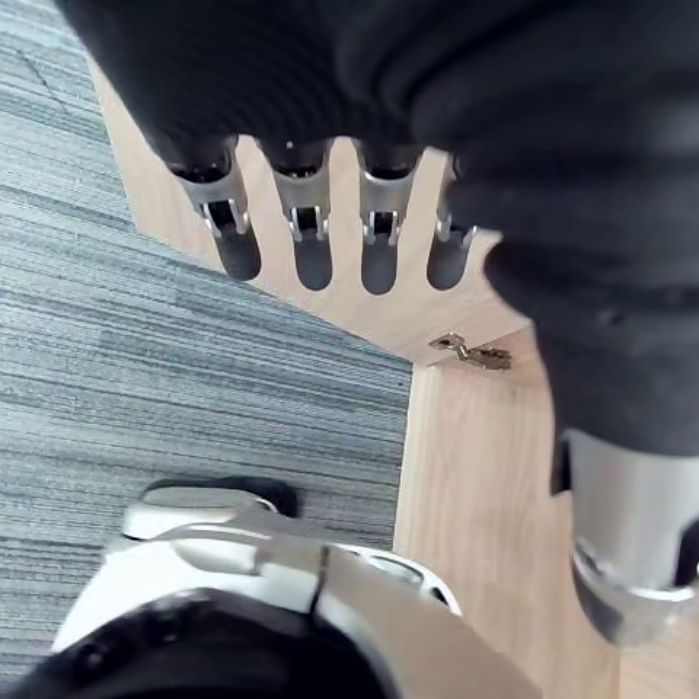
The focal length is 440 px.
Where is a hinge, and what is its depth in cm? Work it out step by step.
Position in the image: (488, 357)
Endpoints: (434, 339), (510, 365)
Span in the image = sqrt((510 - 434)^2 + (365 - 339)^2) = 80 px
True span: about 10.7 cm
Depth = focal length * true span / span in the image = 440 * 10.7 / 80 = 58.9 cm
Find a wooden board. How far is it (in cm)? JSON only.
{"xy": [404, 319], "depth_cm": 53.4}
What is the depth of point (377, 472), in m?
0.667
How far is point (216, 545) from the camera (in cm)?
12.5
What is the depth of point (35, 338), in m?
0.548
